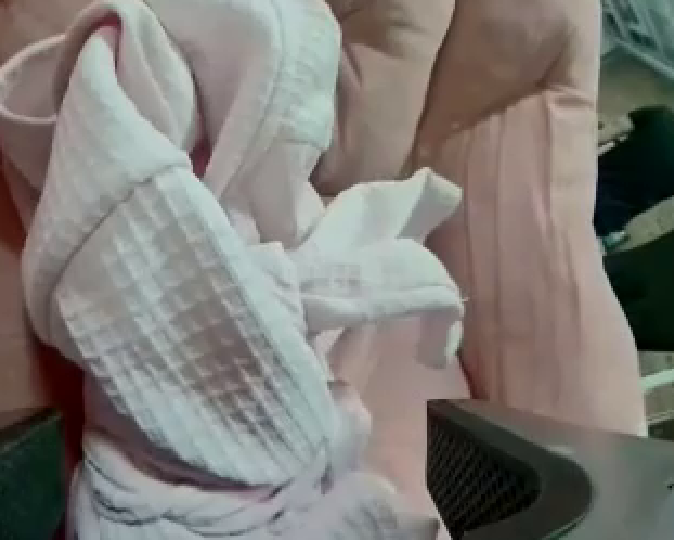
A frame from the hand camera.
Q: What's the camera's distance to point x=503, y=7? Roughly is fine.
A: It's 27 centimetres away.
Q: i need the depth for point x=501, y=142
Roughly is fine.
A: About 31 centimetres.
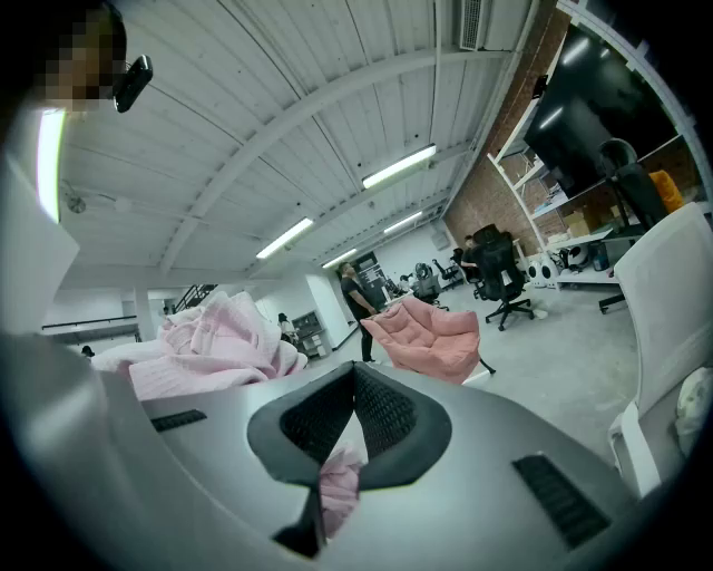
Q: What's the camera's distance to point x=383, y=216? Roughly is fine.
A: It's 464 centimetres away.
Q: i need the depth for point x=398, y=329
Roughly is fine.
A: About 143 centimetres.
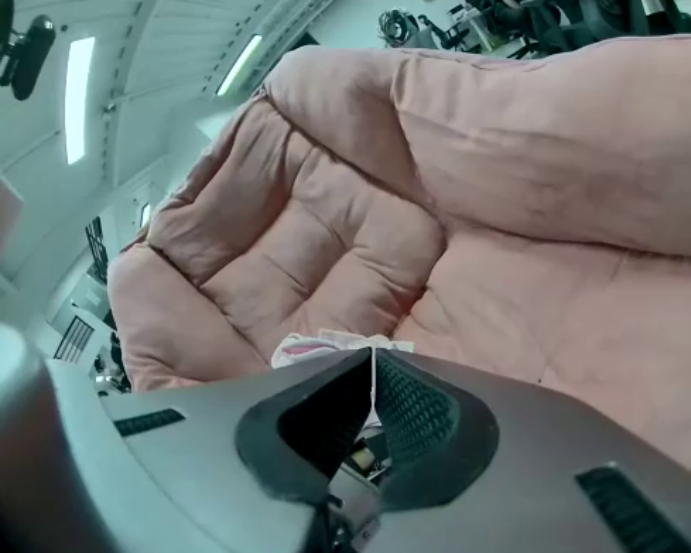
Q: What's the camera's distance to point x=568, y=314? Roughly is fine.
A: It's 14 centimetres away.
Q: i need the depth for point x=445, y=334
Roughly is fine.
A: About 26 centimetres.
